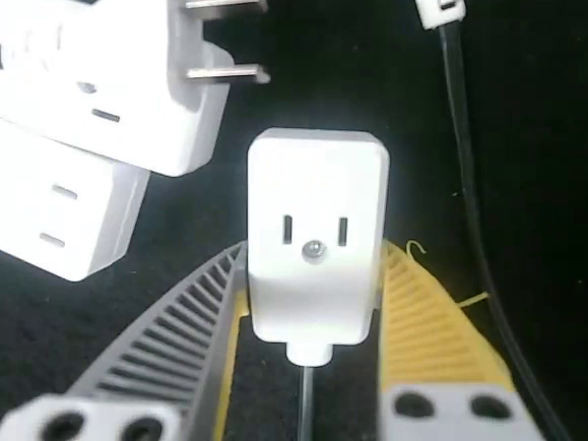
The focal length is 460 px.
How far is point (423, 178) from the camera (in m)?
0.122
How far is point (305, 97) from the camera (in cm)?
12.2
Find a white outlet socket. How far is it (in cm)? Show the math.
Pixel: (316, 197)
Edge pixels: (248, 282), (380, 288)
Span in pixels = sqrt((380 - 248)**2 + (288 - 282)**2) = 132 px
Physical span ~ 3.3 cm
Distance = focal length * physical span / span in pixels = 460 * 3.3 / 132 = 11.5 cm
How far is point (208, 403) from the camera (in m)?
0.083
